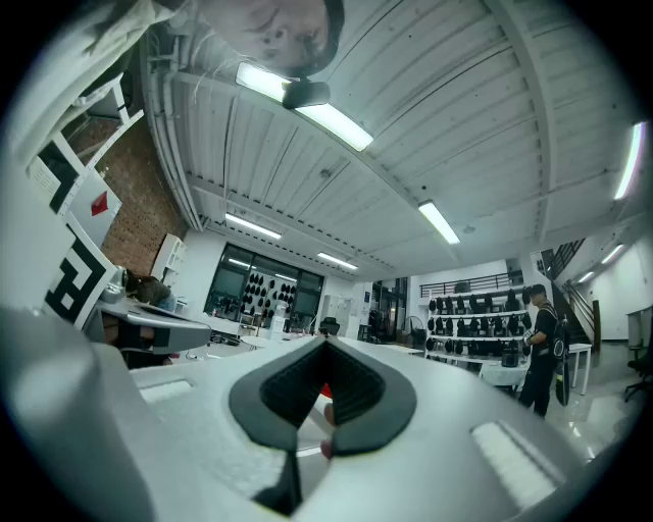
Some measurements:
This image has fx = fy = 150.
the point at column 348, row 212 camera range = 8 ft.
range the point at column 222, row 289 to the point at column 281, row 126 = 14 ft.
camera proximity the point at column 283, row 316 vs the point at column 387, row 217 = The point at column 387, row 217.
camera depth of the point at column 222, row 289 = 13 ft.
farther one between the point at column 281, row 126 and the point at column 441, row 299 = The point at column 441, row 299.
